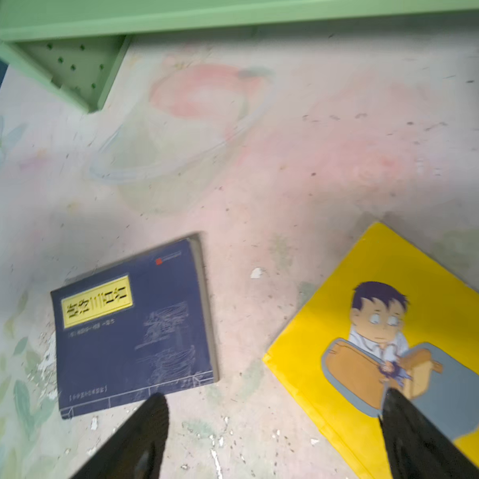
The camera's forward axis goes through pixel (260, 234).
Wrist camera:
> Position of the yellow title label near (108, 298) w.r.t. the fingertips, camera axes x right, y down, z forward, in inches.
-6.8, 0.0, 7.7
